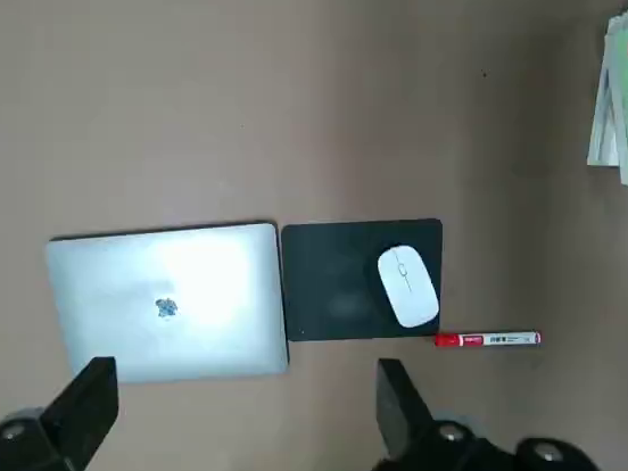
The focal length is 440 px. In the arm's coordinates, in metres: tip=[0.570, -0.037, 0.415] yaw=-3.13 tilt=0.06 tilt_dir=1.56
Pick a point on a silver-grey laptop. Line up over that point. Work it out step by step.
Silver-grey laptop: at (182, 305)
Where the gripper would land: (273, 200)
Error right in the image ≈ -0.122 m
Error up in the image ≈ -0.139 m
Image right, in the arm's axes = (cos(yaw), sin(yaw)) = (cos(-3.13), sin(-3.13)) = (-1.000, -0.012)
Image up, in the arm's axes = (-sin(yaw), cos(yaw)) = (0.012, -1.000)
Move = error right × image right + error up × image up = -0.122 × (-1.000, -0.012) + (-0.139) × (0.012, -1.000) = (0.120, 0.140) m
Goal = tip + move = (0.570, -0.037) + (0.120, 0.140) = (0.690, 0.103) m
Distance to move = √(0.120² + 0.140²) = 0.184 m
Lined up before moving (within 0.02 m)? 0.184 ≥ 0.02, so no
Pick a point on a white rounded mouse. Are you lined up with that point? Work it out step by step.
White rounded mouse: at (402, 269)
Where the gripper would land: (273, 200)
Error right in the image ≈ 0.162 m
Error up in the image ≈ -0.085 m
Image right, in the arm's axes = (cos(yaw), sin(yaw)) = (cos(-3.13), sin(-3.13)) = (-1.000, -0.012)
Image up, in the arm's axes = (-sin(yaw), cos(yaw)) = (0.012, -1.000)
Move = error right × image right + error up × image up = 0.162 × (-1.000, -0.012) + (-0.085) × (0.012, -1.000) = (-0.163, 0.083) m
Goal = tip + move = (0.570, -0.037) + (-0.163, 0.083) = (0.407, 0.046) m
Distance to move = √((-0.163)² + 0.083²) = 0.183 m
Lined up (within 0.02 m)? 0.183 ≥ 0.02, so no
